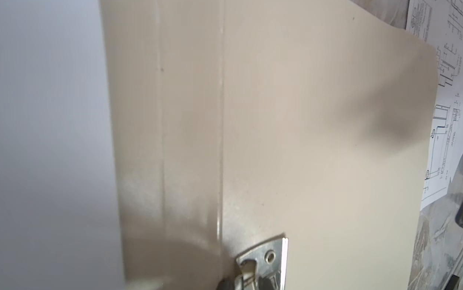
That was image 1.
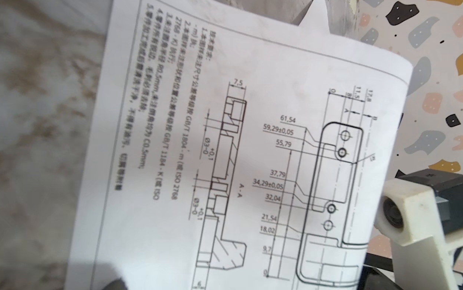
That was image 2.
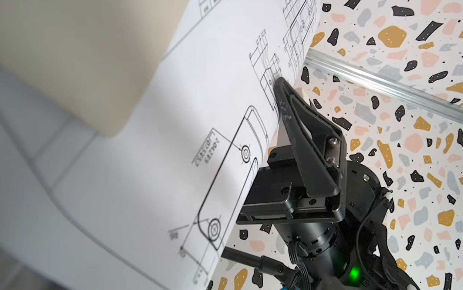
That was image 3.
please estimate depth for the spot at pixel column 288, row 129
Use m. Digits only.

0.166

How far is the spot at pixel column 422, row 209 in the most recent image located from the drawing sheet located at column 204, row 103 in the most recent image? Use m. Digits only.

0.777

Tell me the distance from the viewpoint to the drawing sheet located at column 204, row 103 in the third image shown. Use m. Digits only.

0.101

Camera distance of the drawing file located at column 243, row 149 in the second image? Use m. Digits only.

0.109

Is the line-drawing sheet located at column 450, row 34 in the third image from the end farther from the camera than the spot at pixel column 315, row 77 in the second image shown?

Yes.

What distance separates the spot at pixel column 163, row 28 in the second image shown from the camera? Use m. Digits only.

0.109

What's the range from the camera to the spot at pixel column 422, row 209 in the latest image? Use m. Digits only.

0.639

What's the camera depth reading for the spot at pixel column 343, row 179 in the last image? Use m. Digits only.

0.180

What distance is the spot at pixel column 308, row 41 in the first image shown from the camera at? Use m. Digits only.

0.108

